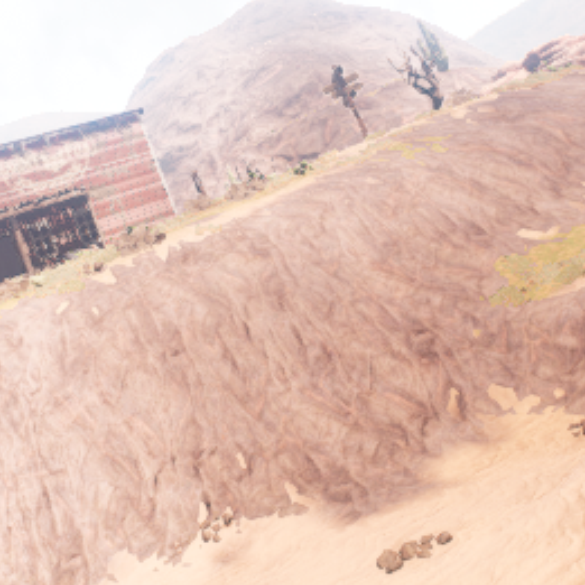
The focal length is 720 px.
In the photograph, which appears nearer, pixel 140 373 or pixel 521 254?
pixel 140 373

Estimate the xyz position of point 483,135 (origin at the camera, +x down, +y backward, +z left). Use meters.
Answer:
(-4.16, -18.61, -4.86)

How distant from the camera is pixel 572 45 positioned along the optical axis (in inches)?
1339

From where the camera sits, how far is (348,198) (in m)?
16.8

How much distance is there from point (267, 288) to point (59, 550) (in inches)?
232

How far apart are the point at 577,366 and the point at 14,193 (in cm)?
2540

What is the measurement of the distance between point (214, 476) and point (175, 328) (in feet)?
10.2

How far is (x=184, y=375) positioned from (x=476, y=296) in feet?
18.0

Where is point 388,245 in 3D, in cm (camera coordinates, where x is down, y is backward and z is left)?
(-109, -1532, -197)

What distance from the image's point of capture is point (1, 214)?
1092 inches

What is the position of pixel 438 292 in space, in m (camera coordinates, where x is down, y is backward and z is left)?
(-0.11, -14.08, -2.70)

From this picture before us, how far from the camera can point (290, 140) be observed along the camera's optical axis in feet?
158

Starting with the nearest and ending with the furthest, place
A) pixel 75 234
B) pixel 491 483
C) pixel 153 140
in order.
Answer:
pixel 491 483 < pixel 75 234 < pixel 153 140

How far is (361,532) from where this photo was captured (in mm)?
9529

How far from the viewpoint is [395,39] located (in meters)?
67.8

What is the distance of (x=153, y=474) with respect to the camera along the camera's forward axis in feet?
39.9

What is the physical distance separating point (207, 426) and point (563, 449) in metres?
5.65

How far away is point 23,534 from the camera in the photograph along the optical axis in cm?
1189

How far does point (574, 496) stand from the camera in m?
6.95

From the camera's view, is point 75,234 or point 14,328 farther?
point 75,234

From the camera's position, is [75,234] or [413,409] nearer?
[413,409]

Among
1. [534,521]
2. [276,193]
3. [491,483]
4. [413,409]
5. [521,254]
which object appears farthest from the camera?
[276,193]

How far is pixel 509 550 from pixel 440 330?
6627 millimetres
